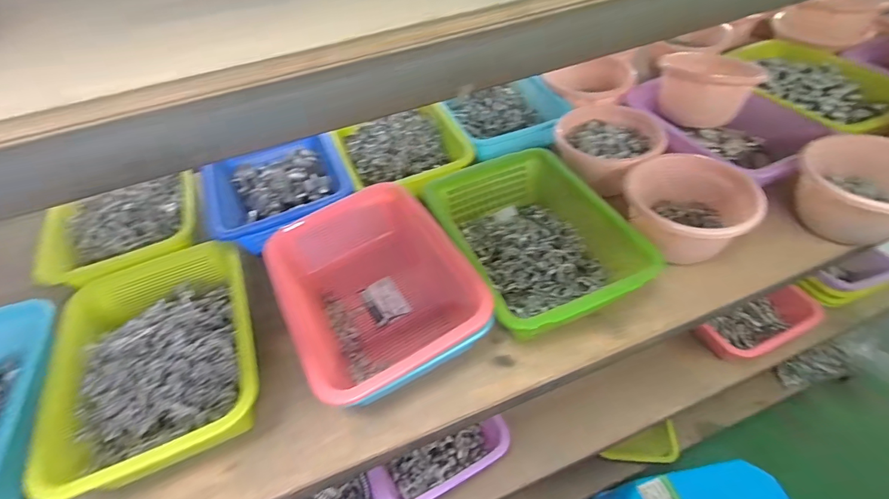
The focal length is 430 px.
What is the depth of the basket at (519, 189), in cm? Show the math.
Opposite edges: (497, 157), (593, 311)
Real size ≈ 23.3 cm
Apparent size = √((593 - 497)² + (311 - 157)²) = 181 px
Depth = focal length · real size / apparent size = 430 · 23.3 / 181 = 55.4 cm
